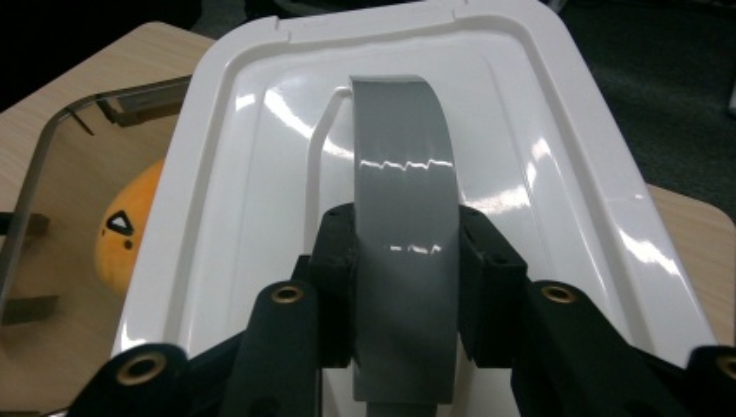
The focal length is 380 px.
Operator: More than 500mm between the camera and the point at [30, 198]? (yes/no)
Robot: no
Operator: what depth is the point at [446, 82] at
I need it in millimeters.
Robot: Somewhere near 162mm.
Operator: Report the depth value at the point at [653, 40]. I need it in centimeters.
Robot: 157cm.
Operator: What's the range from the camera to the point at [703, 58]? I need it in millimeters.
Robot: 1496mm, roughly.
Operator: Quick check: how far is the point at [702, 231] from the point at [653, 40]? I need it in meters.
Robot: Best guess: 1.68m.
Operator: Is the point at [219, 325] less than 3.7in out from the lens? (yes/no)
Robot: no
